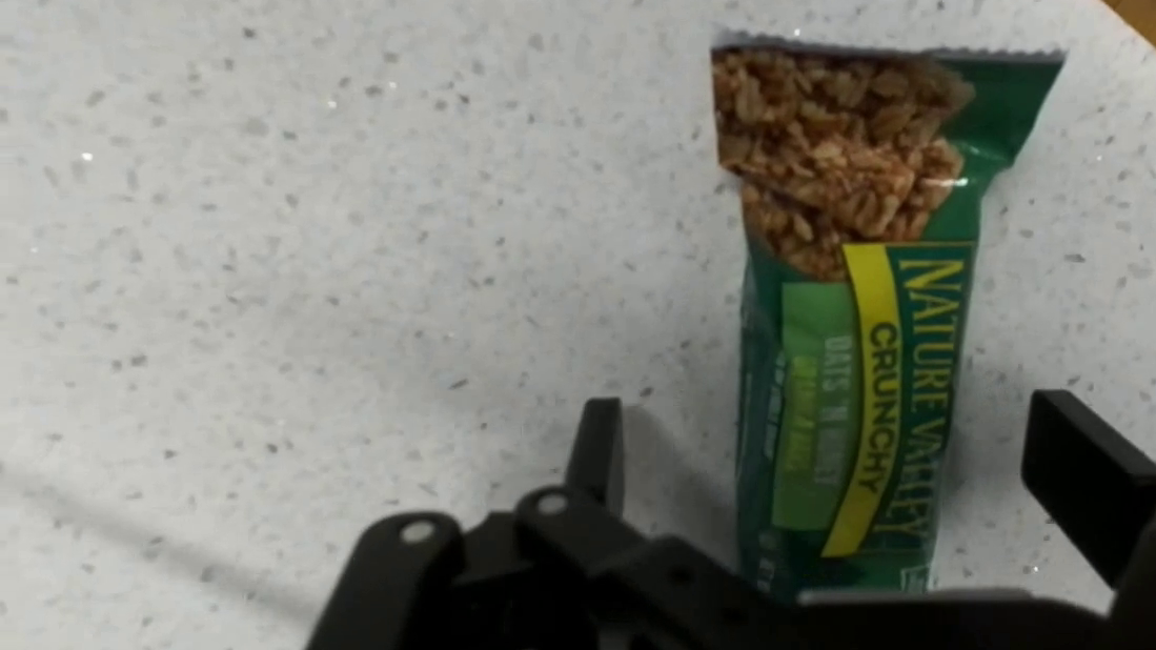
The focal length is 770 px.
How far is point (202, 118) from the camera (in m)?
0.144
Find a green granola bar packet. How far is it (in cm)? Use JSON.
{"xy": [871, 138], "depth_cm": 13.7}
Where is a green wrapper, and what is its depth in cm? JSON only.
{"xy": [853, 343], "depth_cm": 14.3}
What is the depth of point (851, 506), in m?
0.154
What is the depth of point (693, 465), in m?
0.175
